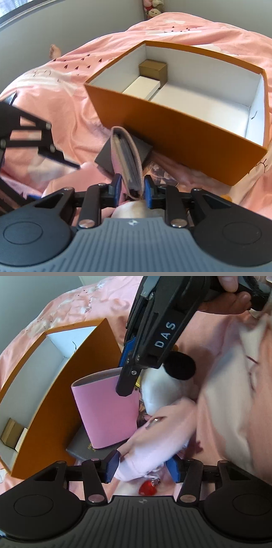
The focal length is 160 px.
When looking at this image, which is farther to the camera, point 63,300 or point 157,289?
point 63,300

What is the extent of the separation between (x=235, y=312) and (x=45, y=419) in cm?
24.8

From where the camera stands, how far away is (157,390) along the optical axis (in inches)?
6.43

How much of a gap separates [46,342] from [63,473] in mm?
400

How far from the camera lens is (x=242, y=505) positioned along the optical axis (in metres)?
0.044

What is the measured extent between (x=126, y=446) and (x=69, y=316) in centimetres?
77.4

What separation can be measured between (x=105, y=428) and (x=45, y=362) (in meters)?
0.314

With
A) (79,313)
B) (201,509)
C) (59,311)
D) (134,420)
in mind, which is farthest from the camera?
(59,311)

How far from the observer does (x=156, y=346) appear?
0.091m

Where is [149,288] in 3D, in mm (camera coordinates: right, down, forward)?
(10, -102, 99)

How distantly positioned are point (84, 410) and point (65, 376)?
0.080m

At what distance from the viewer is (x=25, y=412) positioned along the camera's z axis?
1.098 feet

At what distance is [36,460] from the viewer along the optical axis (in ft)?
0.595

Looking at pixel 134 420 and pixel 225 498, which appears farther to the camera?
pixel 134 420

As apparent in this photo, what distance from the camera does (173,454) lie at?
0.133 metres

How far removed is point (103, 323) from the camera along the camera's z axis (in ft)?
0.809

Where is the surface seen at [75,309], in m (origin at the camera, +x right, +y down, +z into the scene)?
(-0.332, -0.554, 0.671)

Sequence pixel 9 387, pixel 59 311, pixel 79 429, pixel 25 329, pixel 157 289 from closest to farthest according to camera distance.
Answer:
1. pixel 157 289
2. pixel 79 429
3. pixel 9 387
4. pixel 59 311
5. pixel 25 329

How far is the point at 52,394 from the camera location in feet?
0.639

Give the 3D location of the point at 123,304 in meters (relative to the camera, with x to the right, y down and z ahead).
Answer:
(-0.034, -0.268, 0.323)

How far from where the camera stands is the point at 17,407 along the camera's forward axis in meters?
0.312

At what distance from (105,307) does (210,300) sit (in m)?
0.346

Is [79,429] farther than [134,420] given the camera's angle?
Yes
